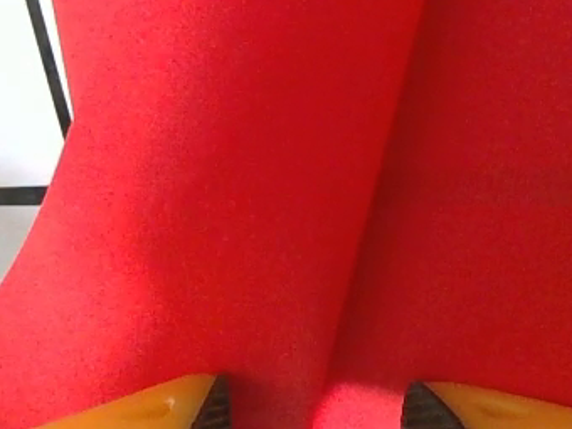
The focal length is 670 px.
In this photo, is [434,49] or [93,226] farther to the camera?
[93,226]

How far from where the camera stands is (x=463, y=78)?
69 mm

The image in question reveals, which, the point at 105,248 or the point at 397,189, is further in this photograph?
the point at 105,248

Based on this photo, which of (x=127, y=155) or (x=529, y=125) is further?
(x=127, y=155)

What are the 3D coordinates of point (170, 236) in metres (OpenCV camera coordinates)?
(-0.016, 0.003, 0.094)

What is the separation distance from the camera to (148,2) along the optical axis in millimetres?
84

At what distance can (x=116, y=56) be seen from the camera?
0.091 metres

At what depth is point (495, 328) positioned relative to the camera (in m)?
0.078

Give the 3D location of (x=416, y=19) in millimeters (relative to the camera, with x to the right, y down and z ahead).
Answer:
(14, -20, 67)

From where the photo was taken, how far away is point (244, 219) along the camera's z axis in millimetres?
86

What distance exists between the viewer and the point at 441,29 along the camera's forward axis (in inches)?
2.70

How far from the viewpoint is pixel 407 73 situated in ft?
0.238

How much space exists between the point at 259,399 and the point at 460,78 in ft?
0.178

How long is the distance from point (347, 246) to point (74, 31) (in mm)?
58

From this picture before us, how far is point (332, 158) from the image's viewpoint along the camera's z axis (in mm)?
78

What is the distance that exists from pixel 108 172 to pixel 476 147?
0.053 metres

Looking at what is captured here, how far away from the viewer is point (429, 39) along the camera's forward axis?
70 mm

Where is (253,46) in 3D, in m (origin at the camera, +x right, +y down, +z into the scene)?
(-0.004, -0.020, 0.077)

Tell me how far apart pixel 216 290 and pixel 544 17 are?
0.180 feet

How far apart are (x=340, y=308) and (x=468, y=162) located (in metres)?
0.027

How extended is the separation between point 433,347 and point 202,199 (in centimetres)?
3.5
